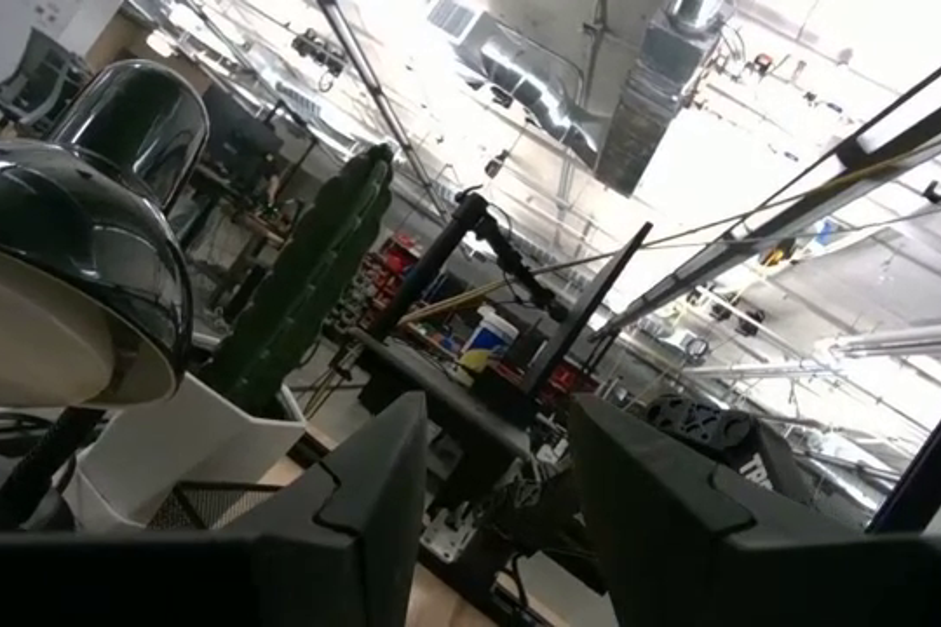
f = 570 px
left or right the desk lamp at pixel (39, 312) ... Left.
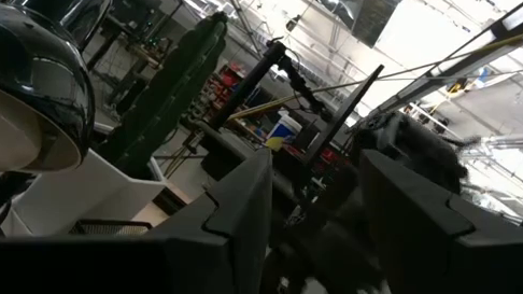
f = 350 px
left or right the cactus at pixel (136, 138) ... Left.
